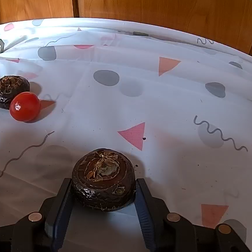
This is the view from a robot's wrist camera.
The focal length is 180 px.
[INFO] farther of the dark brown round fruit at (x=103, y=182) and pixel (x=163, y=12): Pixel (x=163, y=12)
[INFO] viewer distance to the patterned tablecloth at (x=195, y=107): 18 centimetres
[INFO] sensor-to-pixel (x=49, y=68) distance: 21 centimetres
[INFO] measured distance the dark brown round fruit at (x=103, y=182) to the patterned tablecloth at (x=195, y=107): 13 centimetres
